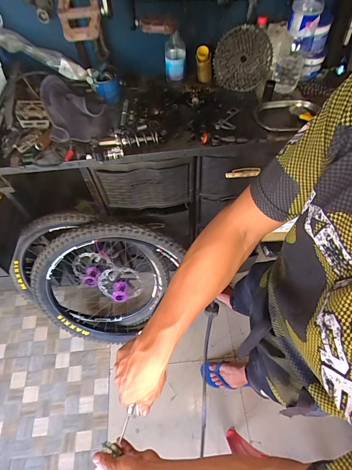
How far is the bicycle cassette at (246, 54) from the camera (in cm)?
91.4
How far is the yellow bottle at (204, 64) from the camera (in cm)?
97.6
